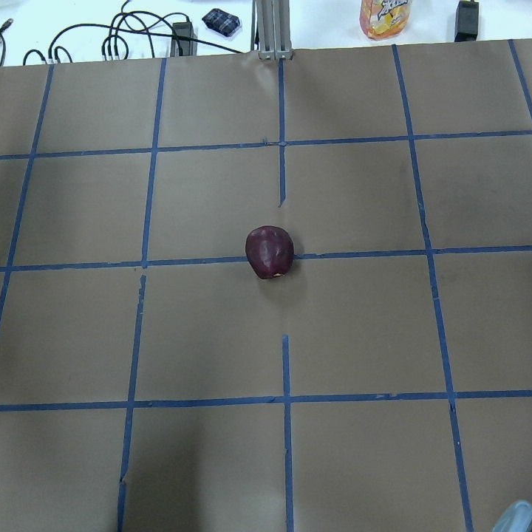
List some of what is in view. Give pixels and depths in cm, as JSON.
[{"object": "dark red apple", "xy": [269, 250], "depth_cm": 81.6}, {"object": "aluminium frame post", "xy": [274, 41], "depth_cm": 102.3}, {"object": "dark blue checkered pouch", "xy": [219, 21], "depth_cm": 120.8}, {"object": "orange drink bottle", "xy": [377, 19], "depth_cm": 113.8}]
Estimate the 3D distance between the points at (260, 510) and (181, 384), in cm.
21.7
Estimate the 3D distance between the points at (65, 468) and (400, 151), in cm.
76.9
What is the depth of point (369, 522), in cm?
70.9
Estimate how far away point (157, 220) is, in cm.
93.5
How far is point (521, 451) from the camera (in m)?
0.739
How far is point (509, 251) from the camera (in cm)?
86.6
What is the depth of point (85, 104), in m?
1.049
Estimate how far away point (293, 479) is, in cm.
73.7
